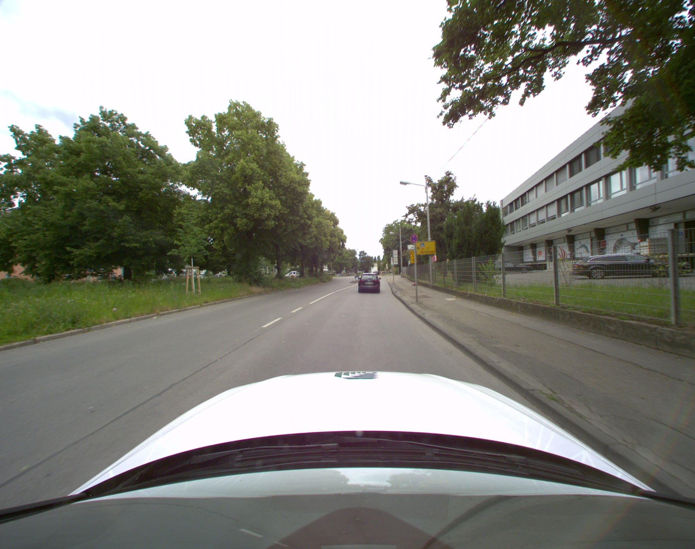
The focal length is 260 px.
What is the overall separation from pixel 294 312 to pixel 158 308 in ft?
16.8

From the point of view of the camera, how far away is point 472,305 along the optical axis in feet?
33.7

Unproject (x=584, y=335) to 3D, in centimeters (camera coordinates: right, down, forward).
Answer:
(459, 122, 516)

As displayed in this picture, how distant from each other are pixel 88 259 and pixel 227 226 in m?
8.99

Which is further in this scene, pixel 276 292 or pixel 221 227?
pixel 276 292

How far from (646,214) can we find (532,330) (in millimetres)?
24093

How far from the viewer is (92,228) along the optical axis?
17.2 m

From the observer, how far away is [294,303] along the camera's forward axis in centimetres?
1388

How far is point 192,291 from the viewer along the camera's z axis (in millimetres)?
15559

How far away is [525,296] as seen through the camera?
804cm

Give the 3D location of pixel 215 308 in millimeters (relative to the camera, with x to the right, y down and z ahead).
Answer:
(-6279, 1601, 11950)

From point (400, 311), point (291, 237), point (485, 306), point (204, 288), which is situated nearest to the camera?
point (485, 306)

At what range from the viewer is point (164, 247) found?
20.4 meters

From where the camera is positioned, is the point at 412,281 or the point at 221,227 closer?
the point at 221,227

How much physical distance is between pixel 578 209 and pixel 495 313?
2693cm

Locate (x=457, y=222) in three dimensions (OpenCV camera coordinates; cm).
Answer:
(594, -282, 1472)

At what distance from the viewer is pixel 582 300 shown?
6.31 meters

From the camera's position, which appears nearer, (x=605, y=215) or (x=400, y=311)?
(x=400, y=311)

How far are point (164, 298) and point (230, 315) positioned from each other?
3.43 m

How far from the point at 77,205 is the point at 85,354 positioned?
21.2 meters

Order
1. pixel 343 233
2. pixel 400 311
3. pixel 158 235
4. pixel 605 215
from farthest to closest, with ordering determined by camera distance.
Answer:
pixel 343 233 → pixel 605 215 → pixel 158 235 → pixel 400 311

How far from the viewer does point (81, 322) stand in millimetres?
7276

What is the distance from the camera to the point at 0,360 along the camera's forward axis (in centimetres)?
477
